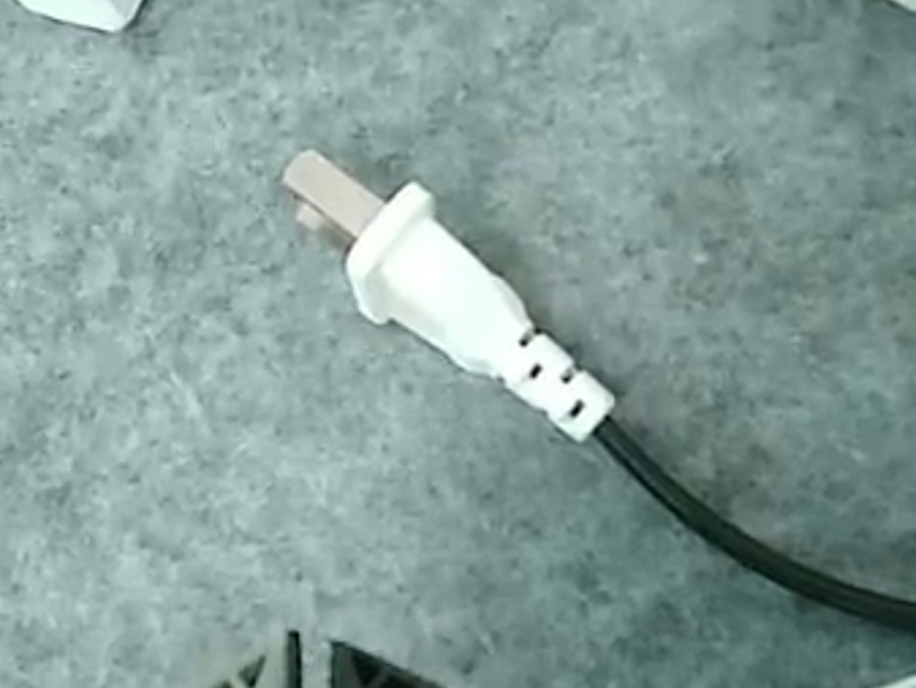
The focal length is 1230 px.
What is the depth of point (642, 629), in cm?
14.4
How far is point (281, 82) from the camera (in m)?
0.16
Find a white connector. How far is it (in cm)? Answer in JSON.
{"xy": [414, 273], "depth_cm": 14.0}
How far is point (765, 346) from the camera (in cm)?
14.5
